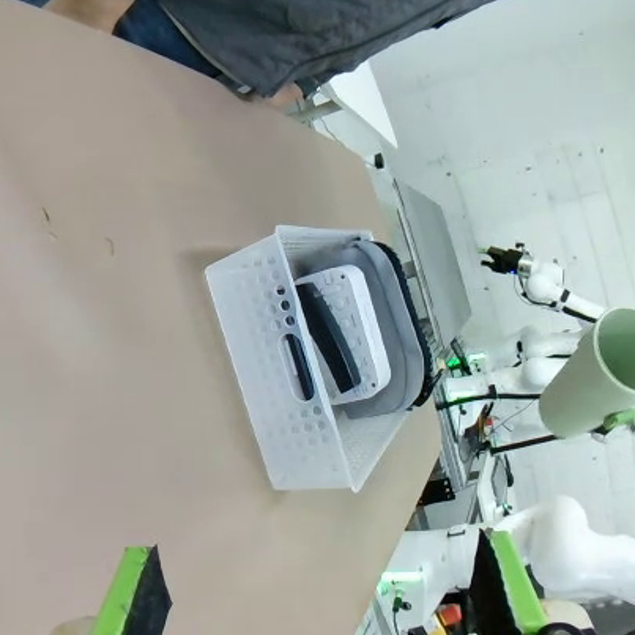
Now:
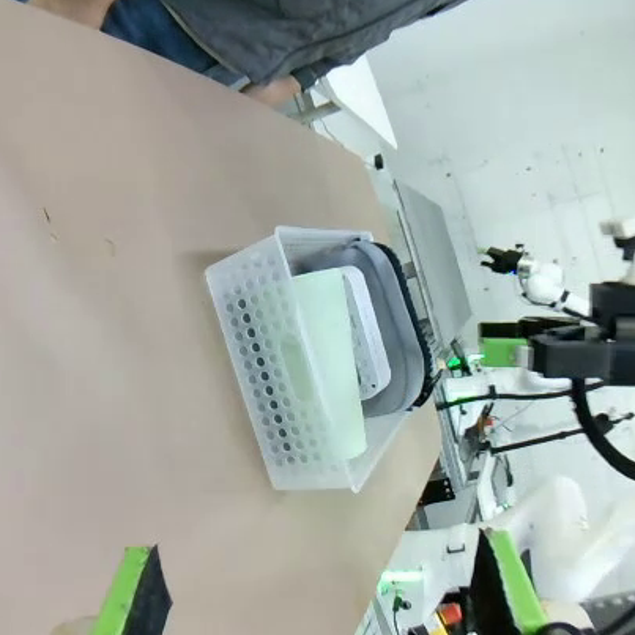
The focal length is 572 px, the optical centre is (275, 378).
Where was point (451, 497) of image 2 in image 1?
[451, 497]
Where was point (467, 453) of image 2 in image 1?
[467, 452]
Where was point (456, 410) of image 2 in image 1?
[455, 410]
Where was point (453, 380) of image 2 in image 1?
[452, 380]
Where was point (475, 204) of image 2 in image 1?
[475, 203]
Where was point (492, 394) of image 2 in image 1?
[492, 394]
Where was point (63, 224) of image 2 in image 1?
[63, 223]
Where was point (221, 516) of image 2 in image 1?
[221, 516]
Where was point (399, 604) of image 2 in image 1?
[399, 604]
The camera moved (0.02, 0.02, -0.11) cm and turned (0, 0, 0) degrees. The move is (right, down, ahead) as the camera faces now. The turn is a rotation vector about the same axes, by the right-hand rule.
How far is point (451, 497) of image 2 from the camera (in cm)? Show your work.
In image 1: (451, 497)
Lens distortion: too large to triangulate
Depth by eye ≈ 199.9 cm
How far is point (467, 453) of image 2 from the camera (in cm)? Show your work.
In image 1: (467, 452)
Lens distortion: too large to triangulate
Depth by eye ≈ 215.4 cm
